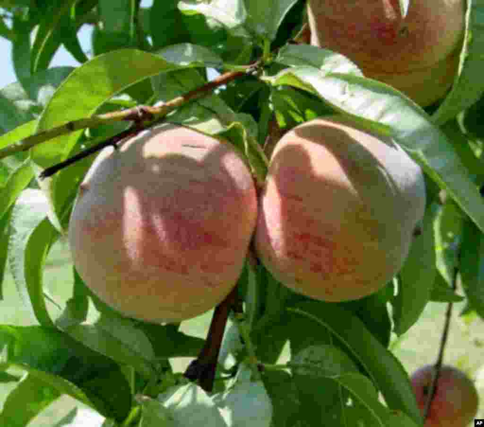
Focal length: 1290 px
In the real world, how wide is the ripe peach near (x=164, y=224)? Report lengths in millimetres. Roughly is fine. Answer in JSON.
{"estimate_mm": 74}
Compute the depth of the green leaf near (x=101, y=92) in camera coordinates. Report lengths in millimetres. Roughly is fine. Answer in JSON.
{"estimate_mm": 504}
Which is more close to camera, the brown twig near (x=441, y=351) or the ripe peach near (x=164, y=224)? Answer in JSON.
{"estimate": "ripe peach"}
